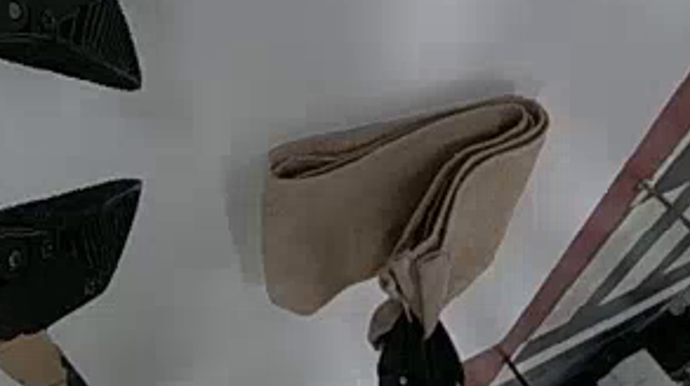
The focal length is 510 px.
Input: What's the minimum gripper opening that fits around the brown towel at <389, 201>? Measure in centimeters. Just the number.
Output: 14
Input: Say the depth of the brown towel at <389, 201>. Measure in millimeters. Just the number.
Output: 380
